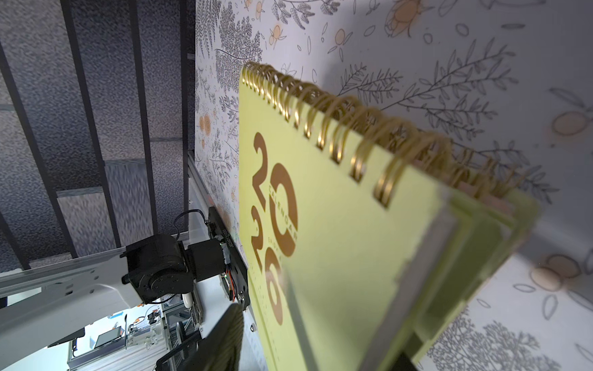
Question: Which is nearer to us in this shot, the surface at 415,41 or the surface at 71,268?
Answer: The surface at 415,41.

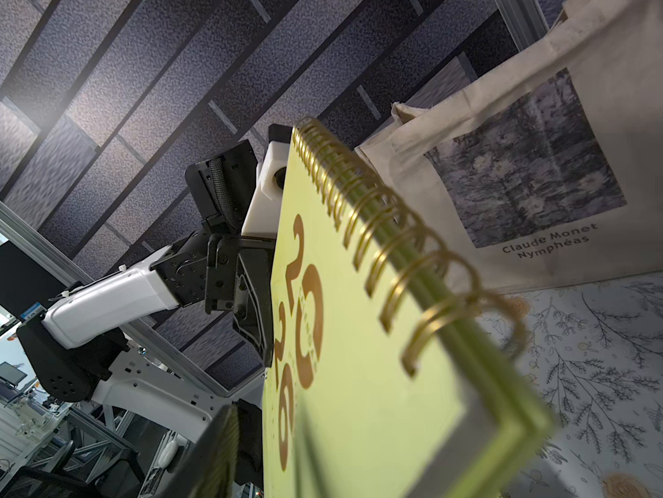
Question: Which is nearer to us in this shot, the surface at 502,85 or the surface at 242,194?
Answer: The surface at 242,194.

